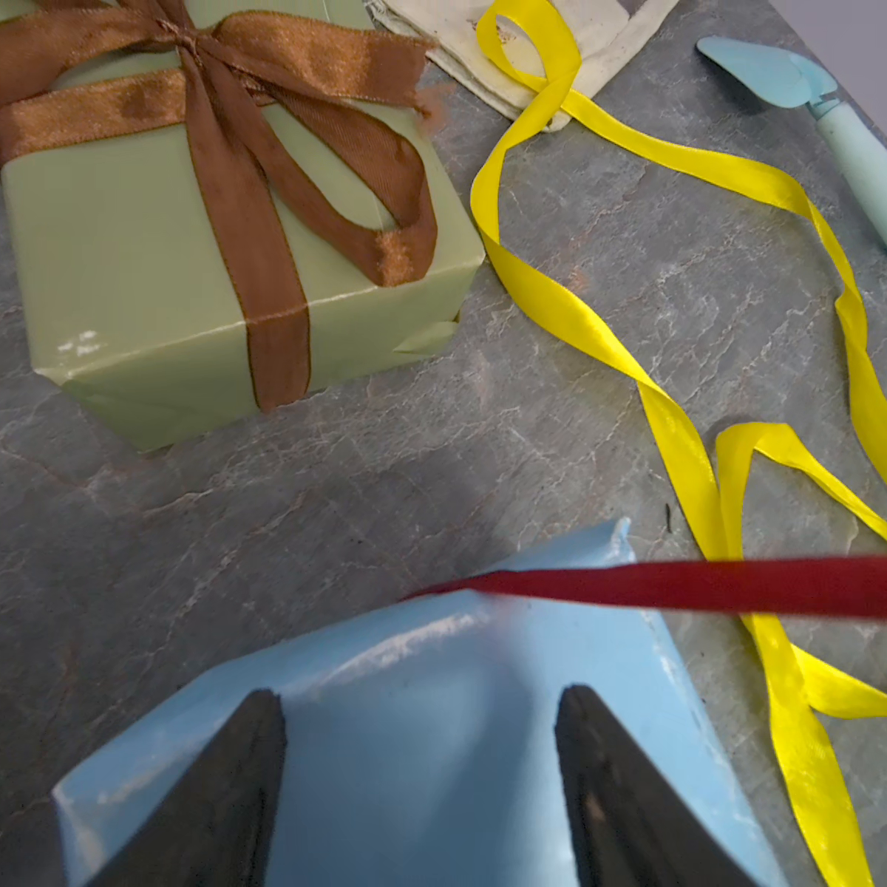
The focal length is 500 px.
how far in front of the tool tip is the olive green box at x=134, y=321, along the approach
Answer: approx. 0.070m
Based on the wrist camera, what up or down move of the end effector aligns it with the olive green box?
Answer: 0.054m up
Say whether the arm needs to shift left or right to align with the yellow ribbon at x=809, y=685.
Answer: right
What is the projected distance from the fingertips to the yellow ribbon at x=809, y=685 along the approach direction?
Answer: approx. 0.071m
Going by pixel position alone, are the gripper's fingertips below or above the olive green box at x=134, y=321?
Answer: below
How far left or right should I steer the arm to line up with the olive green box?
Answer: 0.073m to the left
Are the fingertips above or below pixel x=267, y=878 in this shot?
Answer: above
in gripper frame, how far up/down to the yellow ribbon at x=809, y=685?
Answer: 0.082m down
